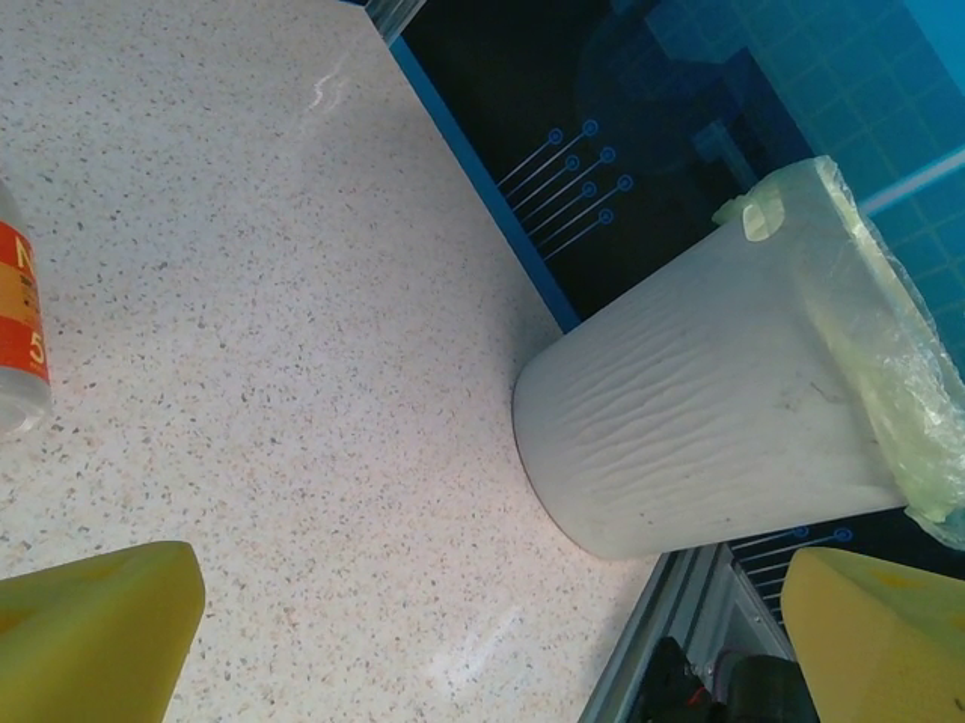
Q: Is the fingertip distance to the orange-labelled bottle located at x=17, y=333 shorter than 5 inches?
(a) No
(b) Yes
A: a
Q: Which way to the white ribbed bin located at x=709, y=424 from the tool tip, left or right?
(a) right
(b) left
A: a
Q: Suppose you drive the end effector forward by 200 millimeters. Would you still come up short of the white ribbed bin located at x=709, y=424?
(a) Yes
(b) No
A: a
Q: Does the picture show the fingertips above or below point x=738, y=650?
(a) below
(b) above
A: b
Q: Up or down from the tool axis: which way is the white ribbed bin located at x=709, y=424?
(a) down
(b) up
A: a
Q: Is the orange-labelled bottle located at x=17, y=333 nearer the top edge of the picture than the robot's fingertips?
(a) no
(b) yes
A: b
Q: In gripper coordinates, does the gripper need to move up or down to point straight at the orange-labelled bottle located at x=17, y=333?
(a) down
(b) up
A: a
